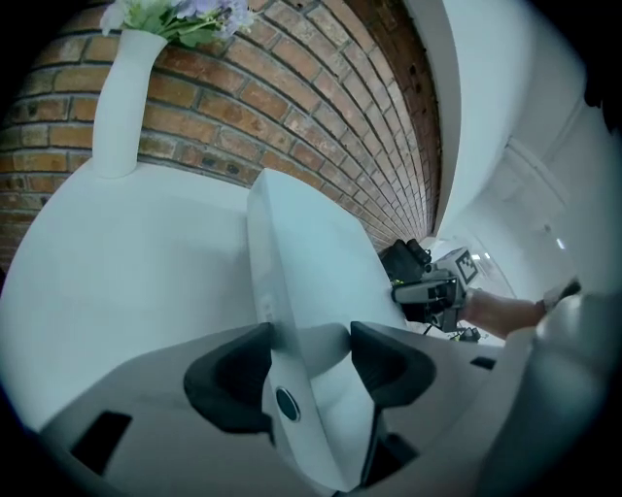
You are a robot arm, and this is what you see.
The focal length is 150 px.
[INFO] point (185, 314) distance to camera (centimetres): 13
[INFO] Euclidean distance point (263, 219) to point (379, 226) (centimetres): 109
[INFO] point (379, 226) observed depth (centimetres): 105
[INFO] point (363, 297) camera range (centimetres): 13
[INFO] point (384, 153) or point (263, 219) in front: point (263, 219)
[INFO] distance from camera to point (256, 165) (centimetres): 35
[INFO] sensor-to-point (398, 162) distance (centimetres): 58
